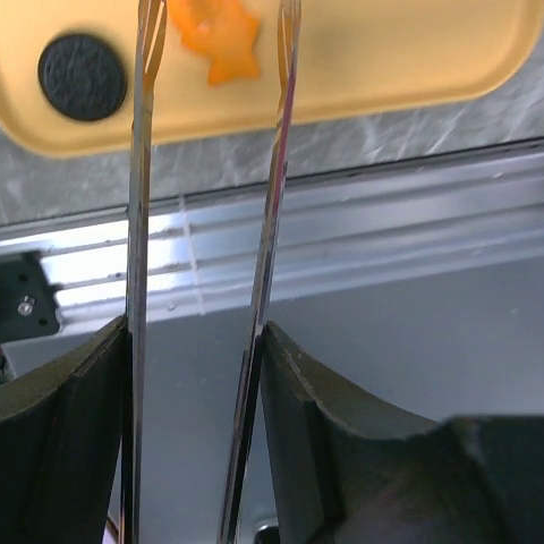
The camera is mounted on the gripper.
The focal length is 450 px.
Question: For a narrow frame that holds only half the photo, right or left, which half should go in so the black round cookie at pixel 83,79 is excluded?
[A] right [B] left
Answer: A

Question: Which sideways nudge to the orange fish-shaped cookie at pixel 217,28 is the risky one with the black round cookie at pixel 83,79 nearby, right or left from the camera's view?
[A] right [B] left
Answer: B

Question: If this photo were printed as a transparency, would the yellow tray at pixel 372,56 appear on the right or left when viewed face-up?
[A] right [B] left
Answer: A

